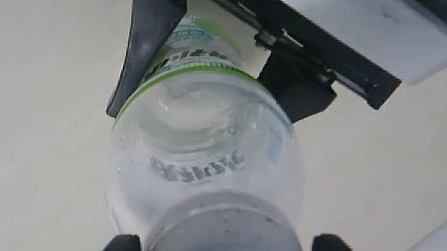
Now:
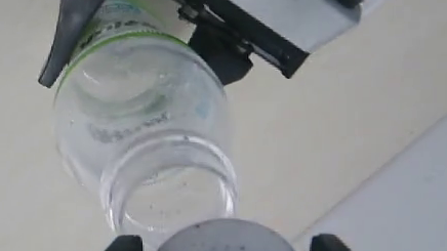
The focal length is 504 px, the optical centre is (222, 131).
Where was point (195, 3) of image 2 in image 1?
[272, 28]
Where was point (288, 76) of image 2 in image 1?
[376, 106]
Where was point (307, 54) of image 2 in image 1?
[399, 82]
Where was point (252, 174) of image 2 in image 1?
[323, 208]
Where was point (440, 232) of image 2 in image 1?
out of view
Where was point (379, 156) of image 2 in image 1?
out of view
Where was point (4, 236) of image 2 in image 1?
out of view
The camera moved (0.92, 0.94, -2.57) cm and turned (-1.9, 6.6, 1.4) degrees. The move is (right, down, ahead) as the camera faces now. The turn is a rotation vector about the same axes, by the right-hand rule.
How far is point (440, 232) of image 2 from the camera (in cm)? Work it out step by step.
Same point in image 1: out of view, so can't triangulate
Estimated depth: about 44.7 cm
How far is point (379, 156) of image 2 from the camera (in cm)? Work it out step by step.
Same point in image 1: out of view, so can't triangulate
Estimated depth: about 51.5 cm
